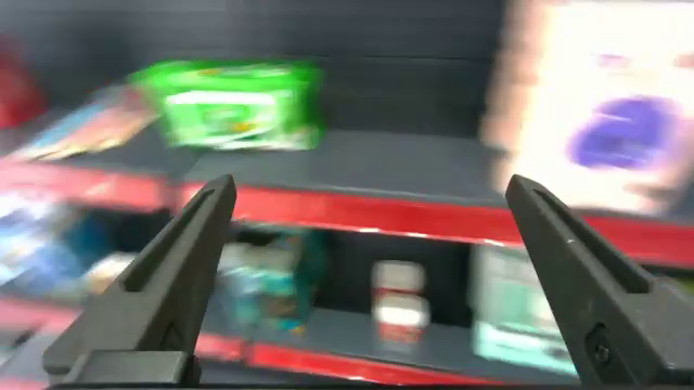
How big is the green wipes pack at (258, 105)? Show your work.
Physical span ≈ 20.0 cm
Edges: (156, 105), (315, 105)
Span in pixels = 315 − 156 = 159 px
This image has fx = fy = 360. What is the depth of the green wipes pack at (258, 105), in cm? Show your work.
Depth = focal length × physical span ÷ span in pixels = 360 × 20.0 ÷ 159 = 45.3 cm
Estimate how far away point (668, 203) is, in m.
0.366
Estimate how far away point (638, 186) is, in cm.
34.5
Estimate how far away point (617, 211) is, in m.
0.362
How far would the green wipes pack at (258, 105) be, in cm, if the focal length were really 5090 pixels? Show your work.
Depth = focal length × physical span ÷ span in pixels = 5090 × 20.0 ÷ 159 = 640.3 cm
